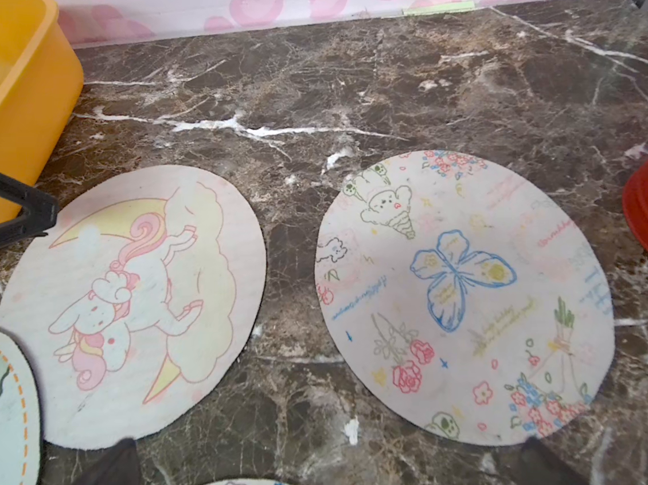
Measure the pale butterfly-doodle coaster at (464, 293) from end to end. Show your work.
Real span ~ 17.0 cm
Edge pixels: (392, 409), (535, 187)
Apparent span = sqrt((535 - 392)**2 + (409 - 187)**2) = 264 px
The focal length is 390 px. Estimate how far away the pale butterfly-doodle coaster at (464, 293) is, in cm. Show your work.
Depth = focal length * real span / apparent span = 390 * 17.0 / 264 = 25.1 cm
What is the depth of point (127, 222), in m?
0.284
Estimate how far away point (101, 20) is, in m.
0.424
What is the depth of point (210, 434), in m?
0.209
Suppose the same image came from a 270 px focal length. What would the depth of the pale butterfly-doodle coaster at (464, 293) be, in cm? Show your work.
Depth = focal length * real span / apparent span = 270 * 17.0 / 264 = 17.4 cm
